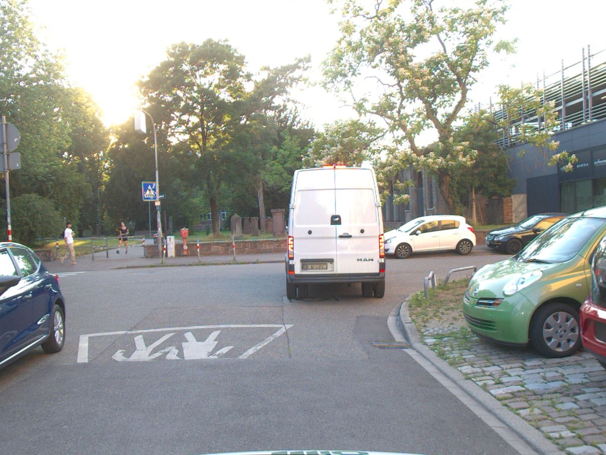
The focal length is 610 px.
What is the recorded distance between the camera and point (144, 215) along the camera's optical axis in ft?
226

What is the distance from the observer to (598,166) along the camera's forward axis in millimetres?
32822

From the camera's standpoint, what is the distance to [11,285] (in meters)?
6.14

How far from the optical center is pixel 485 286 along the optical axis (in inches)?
294

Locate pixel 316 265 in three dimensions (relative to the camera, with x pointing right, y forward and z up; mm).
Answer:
(246, 11767, -702)

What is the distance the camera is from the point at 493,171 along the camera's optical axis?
36779 millimetres

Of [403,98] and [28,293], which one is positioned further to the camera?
[403,98]

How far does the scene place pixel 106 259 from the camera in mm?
29734

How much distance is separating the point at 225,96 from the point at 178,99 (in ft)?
16.2

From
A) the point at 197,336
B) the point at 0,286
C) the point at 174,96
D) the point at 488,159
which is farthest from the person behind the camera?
the point at 174,96

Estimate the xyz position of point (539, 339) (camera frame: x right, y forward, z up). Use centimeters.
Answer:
(261, 684, -118)

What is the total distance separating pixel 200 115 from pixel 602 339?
4414 cm

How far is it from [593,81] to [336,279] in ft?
89.9

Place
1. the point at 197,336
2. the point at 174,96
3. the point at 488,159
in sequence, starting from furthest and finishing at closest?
the point at 174,96
the point at 488,159
the point at 197,336

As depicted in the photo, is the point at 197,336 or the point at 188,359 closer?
the point at 188,359

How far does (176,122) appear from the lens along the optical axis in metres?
43.9

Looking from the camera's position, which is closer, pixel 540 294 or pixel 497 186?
pixel 540 294

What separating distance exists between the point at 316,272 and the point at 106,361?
522 cm

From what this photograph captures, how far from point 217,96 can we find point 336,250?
3374 centimetres

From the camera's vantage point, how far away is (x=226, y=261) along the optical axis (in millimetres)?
25824

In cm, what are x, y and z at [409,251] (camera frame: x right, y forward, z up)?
(427, 2462, -93)

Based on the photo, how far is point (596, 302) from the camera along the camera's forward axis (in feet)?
18.7

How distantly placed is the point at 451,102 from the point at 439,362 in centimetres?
2494
